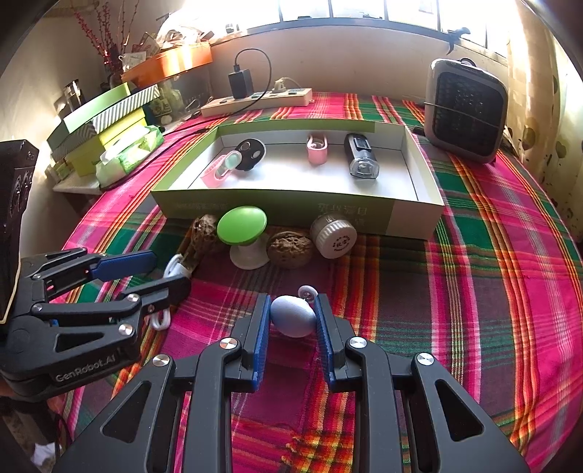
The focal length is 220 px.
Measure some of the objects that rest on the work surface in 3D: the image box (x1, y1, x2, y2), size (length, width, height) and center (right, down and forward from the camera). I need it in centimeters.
white round cap: [314, 219, 357, 259], [2.7, 0.9, 2.8], [2.9, 0.4, 14.1] cm

